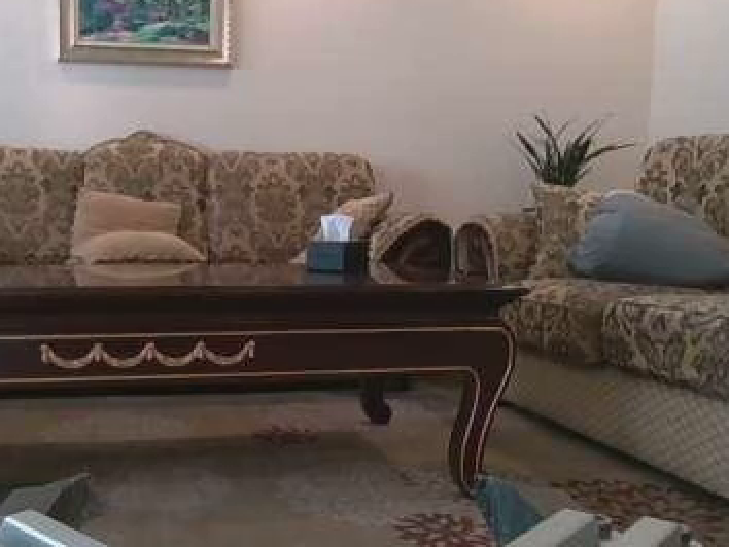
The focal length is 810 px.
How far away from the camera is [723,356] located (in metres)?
1.838

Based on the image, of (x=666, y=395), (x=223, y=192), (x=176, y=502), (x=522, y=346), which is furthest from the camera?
(x=223, y=192)

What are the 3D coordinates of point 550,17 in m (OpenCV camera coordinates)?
(0.925, -1.297, 4.309)

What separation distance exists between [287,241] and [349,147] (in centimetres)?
70.5

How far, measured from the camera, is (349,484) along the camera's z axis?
2006 millimetres

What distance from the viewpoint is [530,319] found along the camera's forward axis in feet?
8.389

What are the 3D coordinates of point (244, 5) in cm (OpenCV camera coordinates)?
(-57.9, -127.8, 383.9)

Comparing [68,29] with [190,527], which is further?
[68,29]

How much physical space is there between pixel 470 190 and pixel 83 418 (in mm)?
2400

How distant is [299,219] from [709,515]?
2157 mm

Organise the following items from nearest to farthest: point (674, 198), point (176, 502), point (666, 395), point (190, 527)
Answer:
point (190, 527), point (176, 502), point (666, 395), point (674, 198)

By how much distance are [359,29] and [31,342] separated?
2.825 meters

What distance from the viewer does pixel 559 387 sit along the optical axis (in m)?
2.524

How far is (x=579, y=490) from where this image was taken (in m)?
2.041

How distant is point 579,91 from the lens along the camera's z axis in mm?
4379

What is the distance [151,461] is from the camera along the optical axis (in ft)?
6.952

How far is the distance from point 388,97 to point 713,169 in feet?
5.539

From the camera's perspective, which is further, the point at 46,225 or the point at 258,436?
the point at 46,225

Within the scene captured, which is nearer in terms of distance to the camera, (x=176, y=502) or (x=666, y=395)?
(x=176, y=502)

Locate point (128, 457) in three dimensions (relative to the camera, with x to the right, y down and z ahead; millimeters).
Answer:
(-652, 512, 2152)

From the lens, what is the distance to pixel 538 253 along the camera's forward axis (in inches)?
113.08

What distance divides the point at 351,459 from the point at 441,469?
249 mm

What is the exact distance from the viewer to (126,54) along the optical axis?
368.0cm
